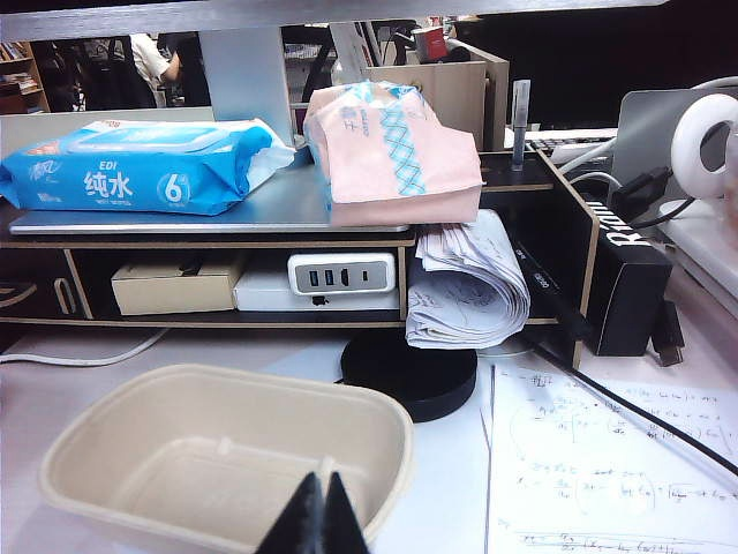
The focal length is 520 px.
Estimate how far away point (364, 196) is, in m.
0.333
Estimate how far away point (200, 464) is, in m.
0.324
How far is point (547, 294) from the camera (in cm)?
37.4
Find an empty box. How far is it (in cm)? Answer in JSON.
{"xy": [231, 376], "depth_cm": 32.8}
